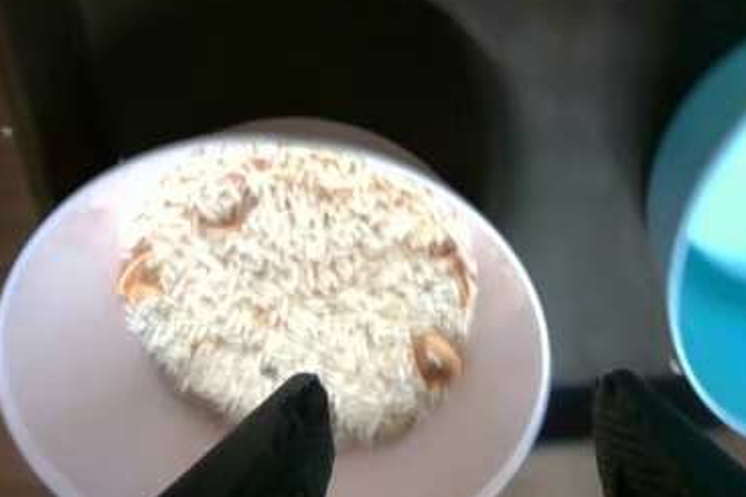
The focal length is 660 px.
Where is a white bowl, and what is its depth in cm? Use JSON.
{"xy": [110, 433], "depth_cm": 16.7}
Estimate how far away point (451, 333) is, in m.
0.179
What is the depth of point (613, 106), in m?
0.178
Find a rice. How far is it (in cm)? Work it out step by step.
Location: (299, 272)
Edges: (130, 243), (467, 332)
Apparent size = √((467 − 130)² + (332 − 243)²) = 349 px
Physical size ≈ 9.0 cm
Distance = focal length × physical size / apparent size = 660 × 9.0 / 349 = 17.0 cm
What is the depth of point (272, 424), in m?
0.079
